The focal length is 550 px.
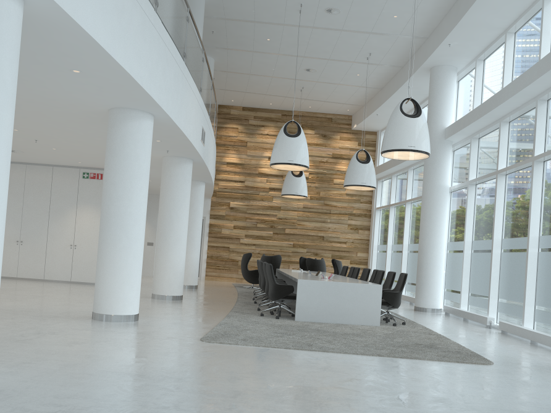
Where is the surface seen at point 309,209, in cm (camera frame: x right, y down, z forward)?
(129, 13, 2094)

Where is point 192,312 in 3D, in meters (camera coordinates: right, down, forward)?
(-1.48, 1.89, 9.68)

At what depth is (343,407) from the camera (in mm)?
4081

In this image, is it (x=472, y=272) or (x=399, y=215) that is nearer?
(x=472, y=272)

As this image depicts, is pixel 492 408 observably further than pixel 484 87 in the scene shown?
No

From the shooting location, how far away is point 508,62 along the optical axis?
37.6ft

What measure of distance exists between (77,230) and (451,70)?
10.4m

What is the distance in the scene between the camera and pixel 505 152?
37.1 ft

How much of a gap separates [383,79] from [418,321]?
28.2 feet

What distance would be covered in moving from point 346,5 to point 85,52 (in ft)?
25.7

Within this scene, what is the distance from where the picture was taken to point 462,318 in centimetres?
1219

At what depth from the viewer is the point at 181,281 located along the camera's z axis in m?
11.9

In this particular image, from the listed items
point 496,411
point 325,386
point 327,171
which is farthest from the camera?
point 327,171

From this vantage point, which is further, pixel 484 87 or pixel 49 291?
pixel 484 87

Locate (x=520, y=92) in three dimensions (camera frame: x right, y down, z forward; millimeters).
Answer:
(4296, -1997, 9702)

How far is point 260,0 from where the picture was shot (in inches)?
488

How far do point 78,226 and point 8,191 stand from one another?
6.79 ft

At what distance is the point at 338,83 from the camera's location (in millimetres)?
17626

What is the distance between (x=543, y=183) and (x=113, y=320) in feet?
24.7

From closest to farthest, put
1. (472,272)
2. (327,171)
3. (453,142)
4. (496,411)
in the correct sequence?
(496,411) → (472,272) → (453,142) → (327,171)

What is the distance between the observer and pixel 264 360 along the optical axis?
226 inches

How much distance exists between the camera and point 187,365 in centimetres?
520

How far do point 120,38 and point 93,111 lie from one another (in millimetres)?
2560
